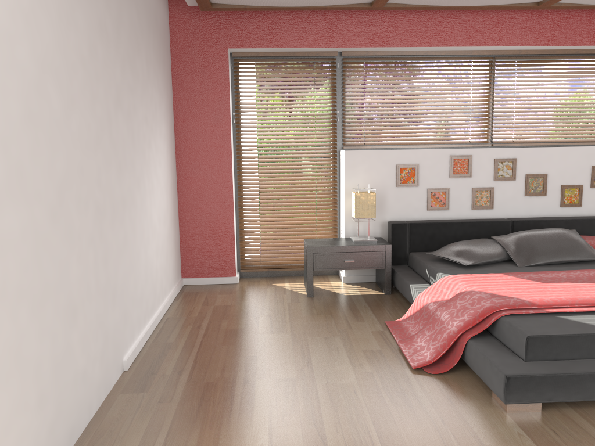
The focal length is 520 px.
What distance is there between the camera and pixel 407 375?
2.75 meters

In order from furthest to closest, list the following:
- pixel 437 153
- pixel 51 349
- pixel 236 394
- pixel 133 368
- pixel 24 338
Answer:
1. pixel 437 153
2. pixel 133 368
3. pixel 236 394
4. pixel 51 349
5. pixel 24 338

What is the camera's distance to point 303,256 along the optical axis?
16.5 ft

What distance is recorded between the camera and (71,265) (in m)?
2.17

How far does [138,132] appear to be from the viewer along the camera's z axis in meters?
3.32

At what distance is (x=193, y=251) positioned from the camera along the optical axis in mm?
4717

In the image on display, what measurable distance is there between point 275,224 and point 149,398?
2550mm

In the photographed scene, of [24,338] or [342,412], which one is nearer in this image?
[24,338]

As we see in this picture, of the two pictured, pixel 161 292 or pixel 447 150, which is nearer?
pixel 161 292

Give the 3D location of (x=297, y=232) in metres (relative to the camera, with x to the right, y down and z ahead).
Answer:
(0.00, 0.09, 4.98)

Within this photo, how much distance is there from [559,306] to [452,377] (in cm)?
70

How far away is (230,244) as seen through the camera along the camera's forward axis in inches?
186

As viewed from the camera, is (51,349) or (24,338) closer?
(24,338)

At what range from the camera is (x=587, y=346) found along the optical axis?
8.07 feet

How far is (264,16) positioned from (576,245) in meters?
3.17

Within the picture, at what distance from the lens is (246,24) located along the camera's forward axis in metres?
4.47

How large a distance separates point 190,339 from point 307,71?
2667 millimetres

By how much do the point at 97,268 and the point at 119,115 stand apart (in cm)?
94

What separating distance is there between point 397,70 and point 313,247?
1.88 meters

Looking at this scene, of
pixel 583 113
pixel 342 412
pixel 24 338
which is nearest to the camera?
pixel 24 338

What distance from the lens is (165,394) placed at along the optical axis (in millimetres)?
2582

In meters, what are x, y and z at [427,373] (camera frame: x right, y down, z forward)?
(0.70, 0.81, 2.77)

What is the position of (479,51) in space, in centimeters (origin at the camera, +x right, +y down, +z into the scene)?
(168, -158, 476)
